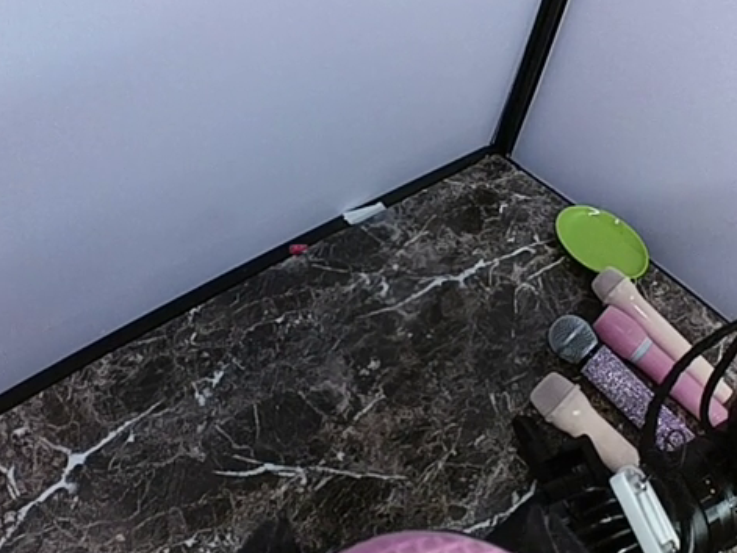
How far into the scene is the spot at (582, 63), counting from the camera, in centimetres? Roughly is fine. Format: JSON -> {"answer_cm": 75}
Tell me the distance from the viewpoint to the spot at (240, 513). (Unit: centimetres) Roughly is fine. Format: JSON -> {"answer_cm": 42}
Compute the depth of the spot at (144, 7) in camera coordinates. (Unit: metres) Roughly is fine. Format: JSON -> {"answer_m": 0.34}
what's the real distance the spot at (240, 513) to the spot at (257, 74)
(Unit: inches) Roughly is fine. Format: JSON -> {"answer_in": 15}
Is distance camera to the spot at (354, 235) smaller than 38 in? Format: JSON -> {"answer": true}
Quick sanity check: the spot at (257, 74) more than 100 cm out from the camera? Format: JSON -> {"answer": false}
